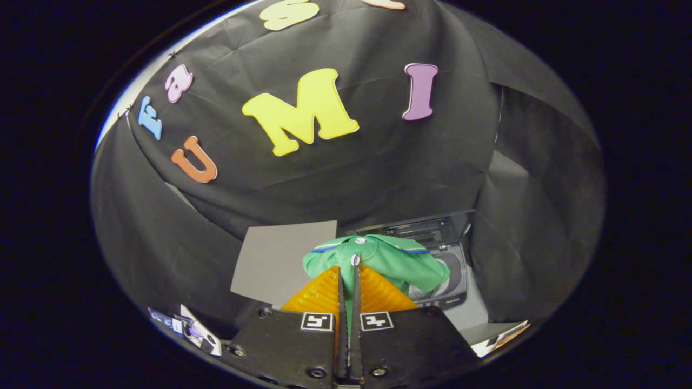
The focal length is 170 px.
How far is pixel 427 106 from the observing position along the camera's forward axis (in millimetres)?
552

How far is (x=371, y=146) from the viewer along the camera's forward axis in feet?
2.301

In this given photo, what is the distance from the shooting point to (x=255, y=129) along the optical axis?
546 millimetres

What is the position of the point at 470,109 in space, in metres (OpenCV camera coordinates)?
(0.503, -0.424, 0.507)

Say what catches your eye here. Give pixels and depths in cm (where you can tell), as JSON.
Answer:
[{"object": "open washer", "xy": [454, 276], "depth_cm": 46.1}, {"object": "green shirt", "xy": [378, 259]}, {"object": "grey sheet", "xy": [275, 259], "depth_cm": 46.6}]

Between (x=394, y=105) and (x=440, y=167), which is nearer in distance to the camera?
(x=394, y=105)

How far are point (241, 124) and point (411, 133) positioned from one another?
0.697 metres

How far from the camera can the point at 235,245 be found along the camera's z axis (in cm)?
106.7

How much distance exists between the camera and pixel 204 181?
70.3cm

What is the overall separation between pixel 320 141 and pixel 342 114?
159mm

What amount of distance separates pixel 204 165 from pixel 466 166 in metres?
1.353

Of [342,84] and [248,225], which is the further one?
[248,225]

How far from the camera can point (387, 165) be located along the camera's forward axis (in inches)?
31.64

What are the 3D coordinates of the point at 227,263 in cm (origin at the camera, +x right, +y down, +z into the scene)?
(-89.0, 55.7, 92.7)

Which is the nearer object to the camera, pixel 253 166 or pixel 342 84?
pixel 342 84

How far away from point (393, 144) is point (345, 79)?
0.379 meters

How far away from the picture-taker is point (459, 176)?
2.729ft

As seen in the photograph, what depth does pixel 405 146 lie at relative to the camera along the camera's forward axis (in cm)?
72.2
